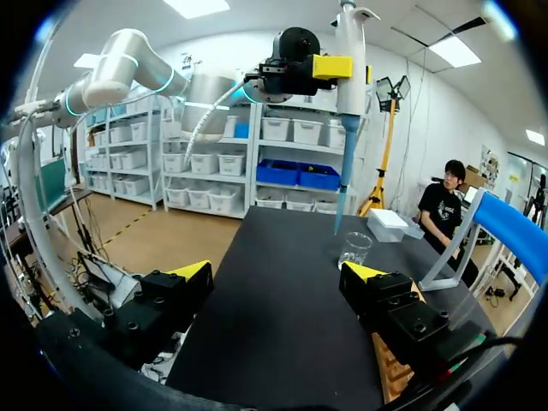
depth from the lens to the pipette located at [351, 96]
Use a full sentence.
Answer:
The estimated depth of the pipette located at [351, 96] from the camera is 14.2 centimeters.
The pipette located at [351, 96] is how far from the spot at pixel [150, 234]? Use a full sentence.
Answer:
The spot at pixel [150, 234] and the pipette located at [351, 96] sit about 210.1 centimeters from each other.
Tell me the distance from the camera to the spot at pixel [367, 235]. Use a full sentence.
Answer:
The range from the camera to the spot at pixel [367, 235] is 54.4 centimeters.
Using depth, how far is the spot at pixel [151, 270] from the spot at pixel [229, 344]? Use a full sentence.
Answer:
In the real scene, the spot at pixel [151, 270] and the spot at pixel [229, 344] are separated by 140.4 centimeters, point to point.
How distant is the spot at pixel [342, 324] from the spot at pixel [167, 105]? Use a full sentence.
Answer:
The 3D distance between the spot at pixel [167, 105] and the spot at pixel [342, 324] comes to 241.7 centimeters.
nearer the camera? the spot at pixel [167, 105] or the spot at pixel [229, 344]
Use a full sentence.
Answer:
Comparing the spot at pixel [167, 105] with the spot at pixel [229, 344], the nearer to the camera is the spot at pixel [229, 344].
